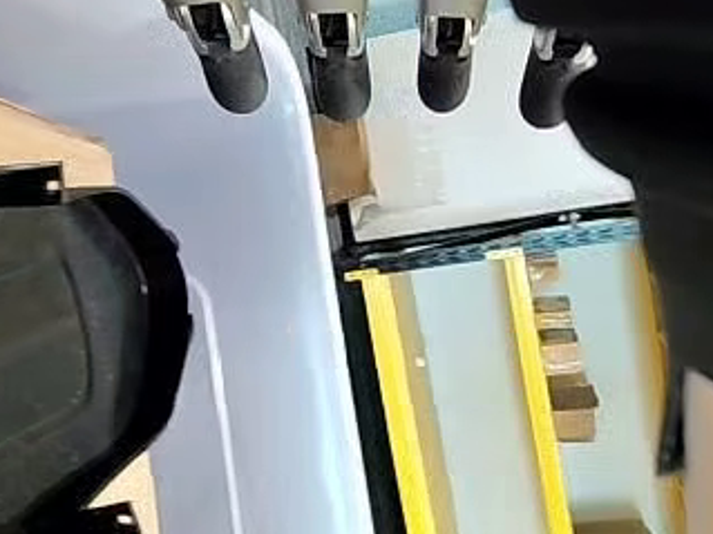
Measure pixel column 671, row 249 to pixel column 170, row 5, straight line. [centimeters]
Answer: 10.9 cm.
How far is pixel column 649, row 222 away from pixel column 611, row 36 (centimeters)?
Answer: 1.8 cm.
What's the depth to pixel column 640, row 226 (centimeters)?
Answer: 6.9 cm.
